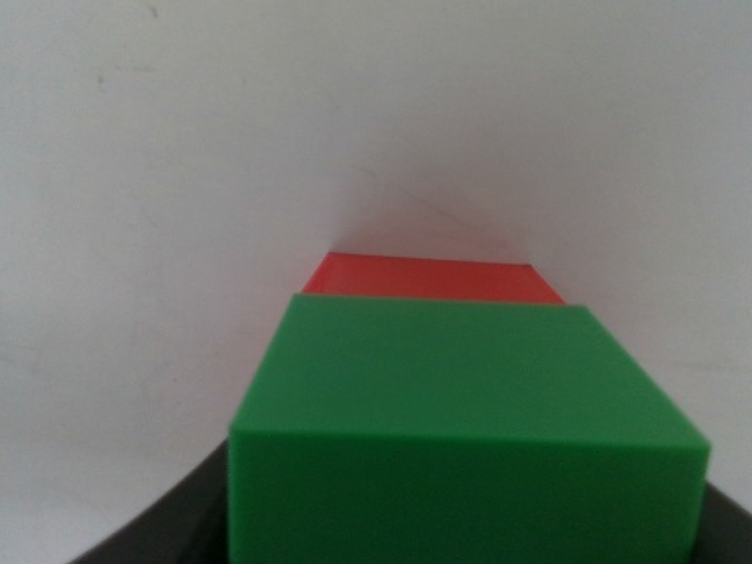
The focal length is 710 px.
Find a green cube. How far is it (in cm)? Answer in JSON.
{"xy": [458, 433], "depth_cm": 8.0}
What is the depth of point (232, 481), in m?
0.08
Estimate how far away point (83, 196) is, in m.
0.17
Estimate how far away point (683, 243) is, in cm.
16.7
